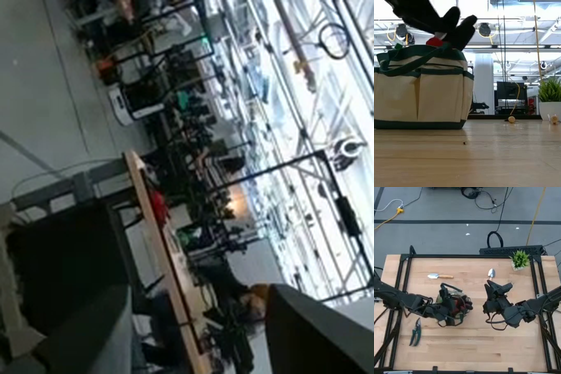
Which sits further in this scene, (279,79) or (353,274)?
(279,79)

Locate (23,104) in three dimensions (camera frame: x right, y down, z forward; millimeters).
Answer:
(-1250, -627, 4005)

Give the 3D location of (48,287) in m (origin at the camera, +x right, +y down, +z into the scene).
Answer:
(-0.669, 0.486, 2.498)

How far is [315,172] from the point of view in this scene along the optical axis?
455.1cm

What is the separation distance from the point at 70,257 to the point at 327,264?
100.88 inches

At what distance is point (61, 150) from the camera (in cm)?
456.9

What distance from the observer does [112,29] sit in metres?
5.321

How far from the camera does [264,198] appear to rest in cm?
463.8

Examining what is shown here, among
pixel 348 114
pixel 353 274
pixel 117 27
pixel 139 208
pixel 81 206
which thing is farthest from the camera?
pixel 117 27

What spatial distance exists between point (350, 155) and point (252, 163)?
33.14 inches

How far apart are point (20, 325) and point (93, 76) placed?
3342 mm

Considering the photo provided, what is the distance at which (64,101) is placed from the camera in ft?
16.482

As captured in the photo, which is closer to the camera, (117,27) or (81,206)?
(81,206)

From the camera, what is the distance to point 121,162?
2968 millimetres

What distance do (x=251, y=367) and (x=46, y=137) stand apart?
245.6 cm

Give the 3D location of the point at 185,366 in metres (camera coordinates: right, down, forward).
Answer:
(-0.012, 0.926, 2.700)

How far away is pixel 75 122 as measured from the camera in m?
5.041

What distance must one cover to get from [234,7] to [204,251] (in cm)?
291.5

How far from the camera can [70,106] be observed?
5065 millimetres

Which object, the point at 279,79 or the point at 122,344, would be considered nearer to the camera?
the point at 122,344

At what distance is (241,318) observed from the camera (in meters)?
3.026

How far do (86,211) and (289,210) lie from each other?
94.42 inches

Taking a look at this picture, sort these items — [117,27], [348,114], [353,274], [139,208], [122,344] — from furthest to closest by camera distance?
[117,27]
[348,114]
[353,274]
[139,208]
[122,344]
